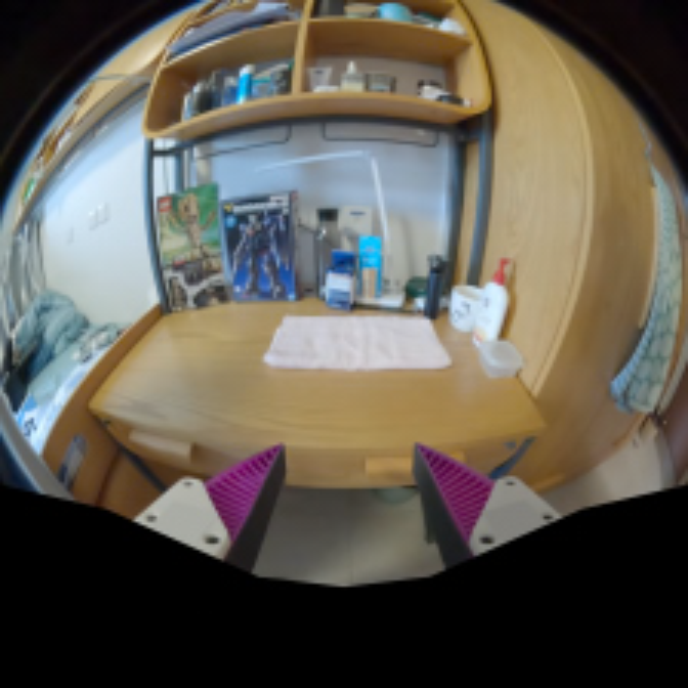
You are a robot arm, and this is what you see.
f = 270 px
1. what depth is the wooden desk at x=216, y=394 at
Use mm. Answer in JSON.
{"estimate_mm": 427}
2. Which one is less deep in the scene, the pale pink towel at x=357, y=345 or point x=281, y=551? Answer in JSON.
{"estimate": "pale pink towel at x=357, y=345"}
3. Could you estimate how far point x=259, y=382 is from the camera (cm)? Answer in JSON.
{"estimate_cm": 45.9}
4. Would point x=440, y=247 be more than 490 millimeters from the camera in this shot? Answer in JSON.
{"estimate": true}
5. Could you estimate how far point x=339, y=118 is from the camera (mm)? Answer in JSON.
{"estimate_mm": 495}
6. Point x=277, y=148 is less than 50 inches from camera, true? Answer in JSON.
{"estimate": true}
